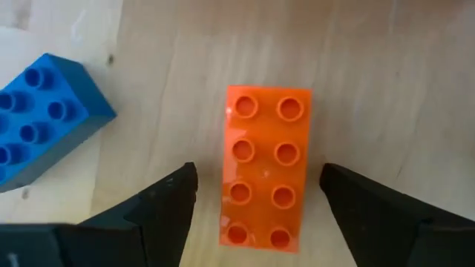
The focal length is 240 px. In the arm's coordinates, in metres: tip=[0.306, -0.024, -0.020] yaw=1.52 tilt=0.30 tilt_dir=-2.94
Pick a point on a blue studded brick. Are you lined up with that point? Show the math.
Blue studded brick: pixel (41, 115)
Where the gripper would land: (261, 177)
Error right in the picture ≈ -0.086 m
Error up in the picture ≈ 0.028 m
Picture right, in the arm's axes = (cos(yaw), sin(yaw)) = (cos(1.52), sin(1.52)) = (0.051, 0.999)
Picture up, in the arm's axes = (-sin(yaw), cos(yaw)) = (-0.999, 0.051)
Move = error right × picture right + error up × picture up = -0.086 × (0.051, 0.999) + 0.028 × (-0.999, 0.051) = (-0.032, -0.084) m
Goal = tip + move = (0.306, -0.024) + (-0.032, -0.084) = (0.274, -0.108) m
Distance to move = √((-0.032)² + (-0.084)²) = 0.090 m
Lined up (within 0.02 m)? 0.090 ≥ 0.02, so no
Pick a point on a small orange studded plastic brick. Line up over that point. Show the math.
Small orange studded plastic brick: pixel (265, 165)
Where the gripper would land: (261, 177)
Error right in the picture ≈ 0.000 m
Error up in the picture ≈ 0.011 m
Picture right, in the arm's axes = (cos(yaw), sin(yaw)) = (cos(1.52), sin(1.52)) = (0.051, 0.999)
Picture up, in the arm's axes = (-sin(yaw), cos(yaw)) = (-0.999, 0.051)
Move = error right × picture right + error up × picture up = 0.000 × (0.051, 0.999) + 0.011 × (-0.999, 0.051) = (-0.011, 0.001) m
Goal = tip + move = (0.306, -0.024) + (-0.011, 0.001) = (0.295, -0.023) m
Distance to move = √((-0.011)² + 0.001²) = 0.011 m
Already lined up (within 0.02 m)? 0.011 < 0.02, so yes
